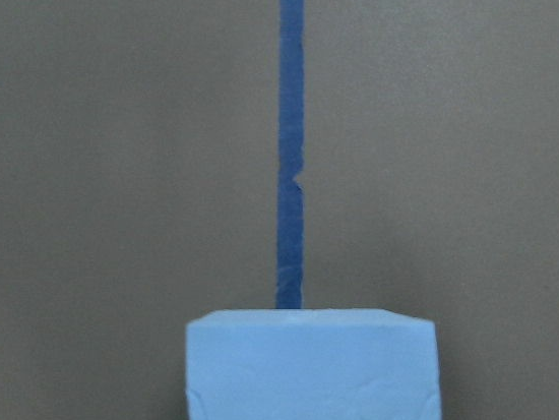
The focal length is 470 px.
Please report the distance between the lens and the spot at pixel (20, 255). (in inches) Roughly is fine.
7 in.
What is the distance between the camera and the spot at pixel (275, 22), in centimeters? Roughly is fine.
19 cm.
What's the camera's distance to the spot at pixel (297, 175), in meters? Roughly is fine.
0.18 m.
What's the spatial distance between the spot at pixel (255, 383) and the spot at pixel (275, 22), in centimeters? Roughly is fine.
14 cm.
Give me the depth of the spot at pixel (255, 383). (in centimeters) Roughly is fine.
11 cm.
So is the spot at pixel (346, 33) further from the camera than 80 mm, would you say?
Yes.
